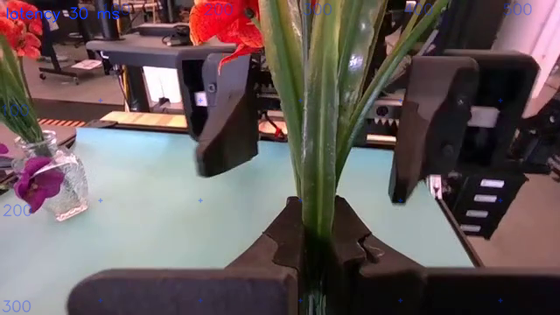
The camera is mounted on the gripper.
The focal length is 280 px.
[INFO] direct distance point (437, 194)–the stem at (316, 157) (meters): 0.51
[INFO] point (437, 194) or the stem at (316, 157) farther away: point (437, 194)
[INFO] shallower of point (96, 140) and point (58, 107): point (96, 140)
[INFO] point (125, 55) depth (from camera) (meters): 0.89
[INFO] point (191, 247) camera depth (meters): 0.39
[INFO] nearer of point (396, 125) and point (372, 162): point (396, 125)
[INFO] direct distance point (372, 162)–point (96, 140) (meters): 0.62
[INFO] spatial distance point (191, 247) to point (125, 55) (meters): 0.77
